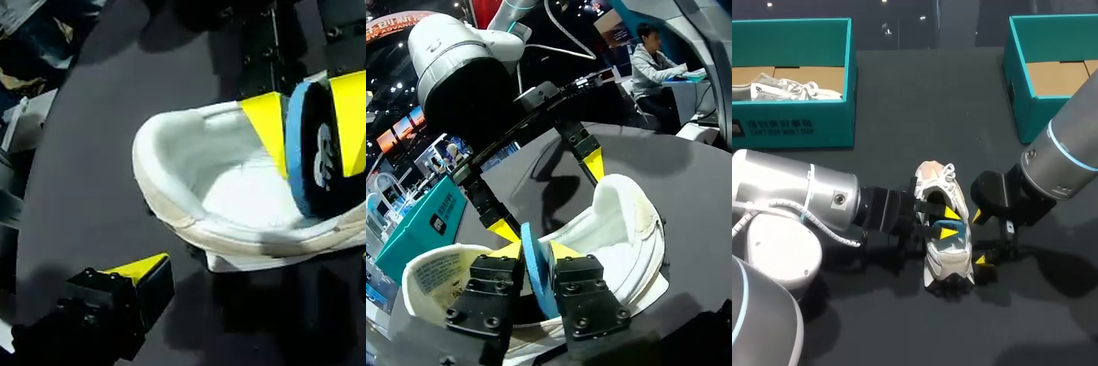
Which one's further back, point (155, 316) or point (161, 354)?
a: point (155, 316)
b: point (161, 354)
b
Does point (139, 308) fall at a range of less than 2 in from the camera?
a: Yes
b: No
b
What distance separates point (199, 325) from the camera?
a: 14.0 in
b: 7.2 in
b
